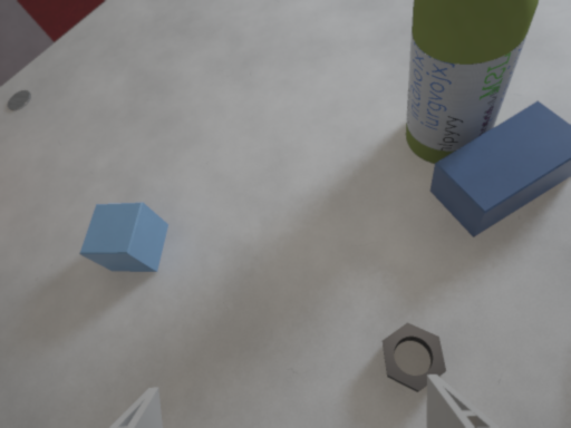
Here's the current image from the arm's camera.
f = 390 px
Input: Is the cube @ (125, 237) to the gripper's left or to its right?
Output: Left.
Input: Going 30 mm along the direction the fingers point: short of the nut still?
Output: Yes.
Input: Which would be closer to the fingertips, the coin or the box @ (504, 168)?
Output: The box.
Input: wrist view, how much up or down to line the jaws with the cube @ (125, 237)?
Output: Up: 27 mm.
